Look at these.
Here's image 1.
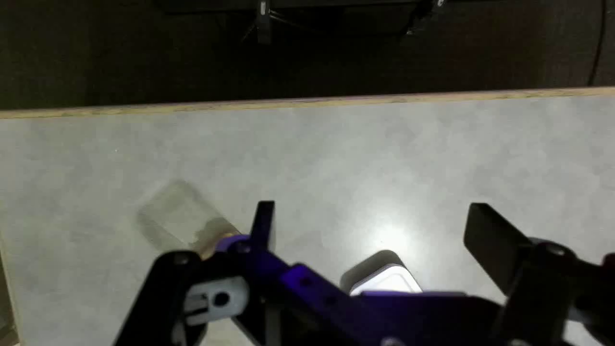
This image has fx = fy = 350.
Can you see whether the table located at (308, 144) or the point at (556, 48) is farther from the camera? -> point at (556, 48)
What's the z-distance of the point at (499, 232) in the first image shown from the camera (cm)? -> 13
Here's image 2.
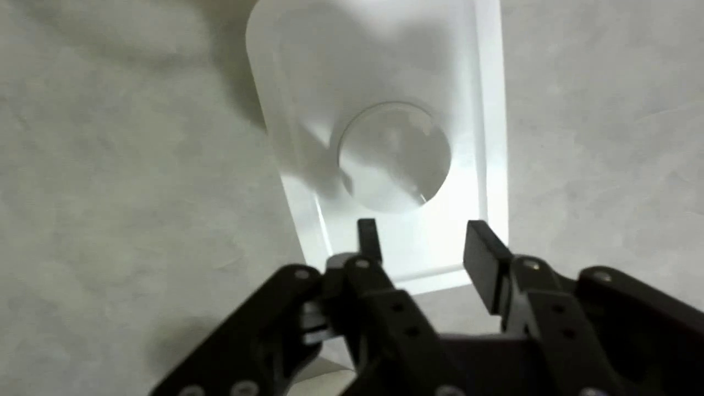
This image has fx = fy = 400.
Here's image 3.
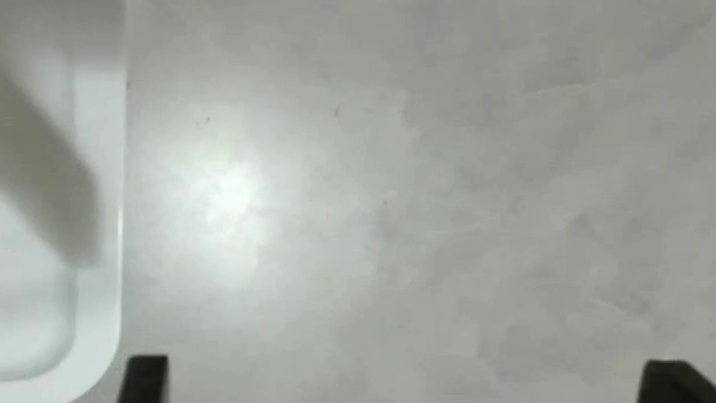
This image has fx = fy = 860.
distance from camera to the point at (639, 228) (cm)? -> 43
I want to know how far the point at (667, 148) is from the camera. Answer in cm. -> 42
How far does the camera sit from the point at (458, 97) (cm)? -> 38
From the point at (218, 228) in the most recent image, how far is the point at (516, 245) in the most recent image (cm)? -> 14
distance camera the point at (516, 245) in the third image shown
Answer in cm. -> 42
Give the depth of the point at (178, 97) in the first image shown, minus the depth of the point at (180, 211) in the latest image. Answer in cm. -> 93
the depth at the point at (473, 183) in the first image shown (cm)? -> 54
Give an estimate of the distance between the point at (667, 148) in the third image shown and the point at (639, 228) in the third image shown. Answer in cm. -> 4
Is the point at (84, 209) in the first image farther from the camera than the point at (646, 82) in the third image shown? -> yes
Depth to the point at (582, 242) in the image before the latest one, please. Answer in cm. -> 41
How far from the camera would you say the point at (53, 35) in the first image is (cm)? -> 124
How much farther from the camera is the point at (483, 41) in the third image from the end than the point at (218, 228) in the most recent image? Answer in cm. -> 90
